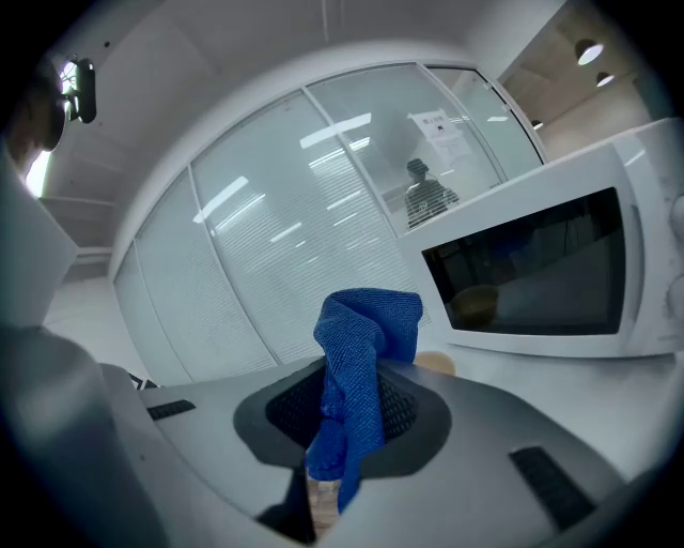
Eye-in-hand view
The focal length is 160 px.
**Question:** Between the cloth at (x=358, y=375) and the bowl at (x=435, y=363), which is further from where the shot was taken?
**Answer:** the bowl

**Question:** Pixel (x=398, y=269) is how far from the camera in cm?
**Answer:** about 92.9 cm

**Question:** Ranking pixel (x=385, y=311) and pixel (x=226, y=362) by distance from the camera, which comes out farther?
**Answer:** pixel (x=226, y=362)

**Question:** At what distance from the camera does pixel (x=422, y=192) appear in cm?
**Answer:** about 87.2 cm

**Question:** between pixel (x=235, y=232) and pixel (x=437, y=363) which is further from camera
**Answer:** pixel (x=235, y=232)

